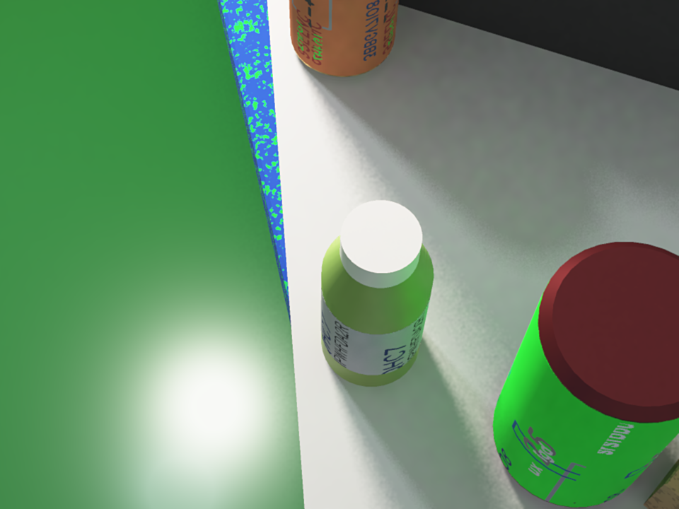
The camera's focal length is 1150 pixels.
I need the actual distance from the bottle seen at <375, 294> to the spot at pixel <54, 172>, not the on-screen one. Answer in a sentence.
The segment joining the bottle seen at <375, 294> and the spot at pixel <54, 172> has a length of 112.5 cm.
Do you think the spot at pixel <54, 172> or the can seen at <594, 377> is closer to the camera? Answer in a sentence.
Between the spot at pixel <54, 172> and the can seen at <594, 377>, the one more in the foreground is the can seen at <594, 377>.
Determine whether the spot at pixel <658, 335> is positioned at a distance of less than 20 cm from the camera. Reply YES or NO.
NO
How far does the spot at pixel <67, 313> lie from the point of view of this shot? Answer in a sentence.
The spot at pixel <67, 313> has a depth from the camera of 139.3 cm.
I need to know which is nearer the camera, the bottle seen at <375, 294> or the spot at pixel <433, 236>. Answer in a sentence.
In the comparison between the bottle seen at <375, 294> and the spot at pixel <433, 236>, the closer to the camera is the bottle seen at <375, 294>.
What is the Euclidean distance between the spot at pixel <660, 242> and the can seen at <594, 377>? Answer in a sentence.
The estimated distance from the can seen at <594, 377> to the spot at pixel <660, 242> is 17.9 cm.
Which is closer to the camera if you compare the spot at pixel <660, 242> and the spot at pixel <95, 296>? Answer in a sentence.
Of the spot at pixel <660, 242> and the spot at pixel <95, 296>, the lower depth value goes to the spot at pixel <660, 242>.
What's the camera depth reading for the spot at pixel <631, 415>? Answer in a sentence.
From the look of it, the spot at pixel <631, 415> is 37.2 cm from the camera.
